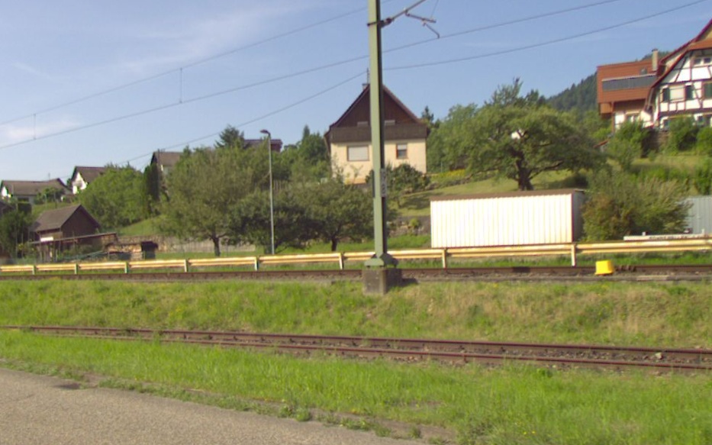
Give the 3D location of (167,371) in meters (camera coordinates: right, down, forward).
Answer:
(-2.51, 1.93, 9.85)

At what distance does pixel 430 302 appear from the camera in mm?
15770

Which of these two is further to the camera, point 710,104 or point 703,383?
point 710,104

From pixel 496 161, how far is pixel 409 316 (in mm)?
34563

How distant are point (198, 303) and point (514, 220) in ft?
55.6

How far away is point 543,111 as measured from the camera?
4921cm

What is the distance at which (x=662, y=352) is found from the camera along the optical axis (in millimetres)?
11548

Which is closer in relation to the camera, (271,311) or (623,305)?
(623,305)

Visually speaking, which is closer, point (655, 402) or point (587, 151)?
point (655, 402)

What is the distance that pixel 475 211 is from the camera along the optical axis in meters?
32.6

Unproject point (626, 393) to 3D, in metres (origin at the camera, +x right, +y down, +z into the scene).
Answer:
(2.86, 1.78, 8.50)

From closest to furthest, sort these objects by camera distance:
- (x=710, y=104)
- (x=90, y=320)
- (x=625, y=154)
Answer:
(x=90, y=320), (x=625, y=154), (x=710, y=104)

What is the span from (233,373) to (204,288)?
1034 centimetres

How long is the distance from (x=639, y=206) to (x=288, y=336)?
19065mm

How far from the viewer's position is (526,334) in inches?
536

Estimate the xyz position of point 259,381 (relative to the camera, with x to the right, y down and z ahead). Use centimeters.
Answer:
(-121, 191, 928)

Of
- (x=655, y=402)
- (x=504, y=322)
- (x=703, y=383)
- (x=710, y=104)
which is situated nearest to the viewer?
(x=655, y=402)

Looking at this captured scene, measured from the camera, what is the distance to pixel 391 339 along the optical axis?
13.7 meters

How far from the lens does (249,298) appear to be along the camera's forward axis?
17.8 meters

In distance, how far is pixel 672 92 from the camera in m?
66.6

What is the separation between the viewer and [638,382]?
9.22 metres

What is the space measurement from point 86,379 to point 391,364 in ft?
14.5

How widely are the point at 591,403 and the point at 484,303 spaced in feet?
22.5
